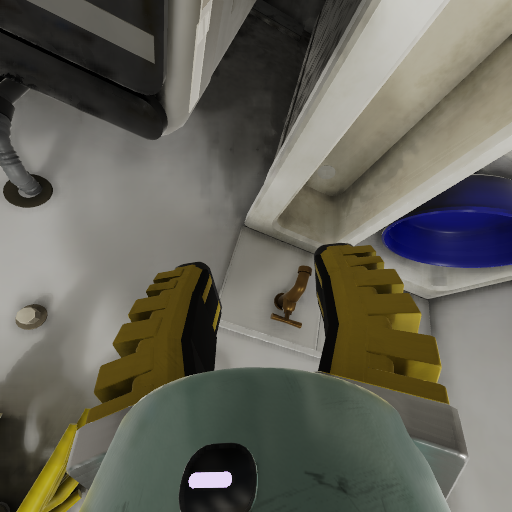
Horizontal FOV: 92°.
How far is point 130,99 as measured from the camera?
29.0cm

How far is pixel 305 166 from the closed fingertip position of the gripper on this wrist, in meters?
0.255

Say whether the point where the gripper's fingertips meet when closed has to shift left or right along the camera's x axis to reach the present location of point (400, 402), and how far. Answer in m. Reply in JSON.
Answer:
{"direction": "right", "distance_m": 0.025}

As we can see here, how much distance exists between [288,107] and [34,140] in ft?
1.886

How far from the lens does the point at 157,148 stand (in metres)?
0.494

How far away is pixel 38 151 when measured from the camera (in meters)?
0.416

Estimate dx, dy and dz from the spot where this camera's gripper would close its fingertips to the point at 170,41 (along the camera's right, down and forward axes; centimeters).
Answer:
(-8.9, -23.0, 12.8)

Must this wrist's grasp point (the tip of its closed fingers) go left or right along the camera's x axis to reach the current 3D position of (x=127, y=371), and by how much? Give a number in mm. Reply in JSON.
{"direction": "left", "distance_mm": 40}

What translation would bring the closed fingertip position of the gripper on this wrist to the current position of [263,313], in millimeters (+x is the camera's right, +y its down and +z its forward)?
(9, 83, 314)

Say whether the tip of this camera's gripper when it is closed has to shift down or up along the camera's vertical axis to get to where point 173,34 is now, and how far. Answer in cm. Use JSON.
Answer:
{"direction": "up", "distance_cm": 23.4}

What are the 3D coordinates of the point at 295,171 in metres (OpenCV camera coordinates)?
(0.054, -0.115, 0.336)

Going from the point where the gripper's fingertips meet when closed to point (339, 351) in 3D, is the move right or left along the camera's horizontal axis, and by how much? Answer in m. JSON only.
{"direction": "right", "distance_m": 0.018}

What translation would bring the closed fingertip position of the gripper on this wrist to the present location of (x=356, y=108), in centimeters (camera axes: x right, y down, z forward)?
(9.7, -16.5, 13.1)

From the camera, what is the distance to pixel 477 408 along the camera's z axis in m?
0.416

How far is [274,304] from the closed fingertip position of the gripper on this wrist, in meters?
0.335

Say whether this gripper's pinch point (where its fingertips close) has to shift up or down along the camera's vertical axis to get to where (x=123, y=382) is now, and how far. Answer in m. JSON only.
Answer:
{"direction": "down", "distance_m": 0.017}

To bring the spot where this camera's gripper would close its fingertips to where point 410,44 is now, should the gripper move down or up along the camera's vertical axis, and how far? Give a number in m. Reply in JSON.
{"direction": "up", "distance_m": 0.187}

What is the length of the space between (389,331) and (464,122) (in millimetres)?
342

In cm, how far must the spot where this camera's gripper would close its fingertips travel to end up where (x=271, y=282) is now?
34.3

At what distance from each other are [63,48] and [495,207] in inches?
20.98
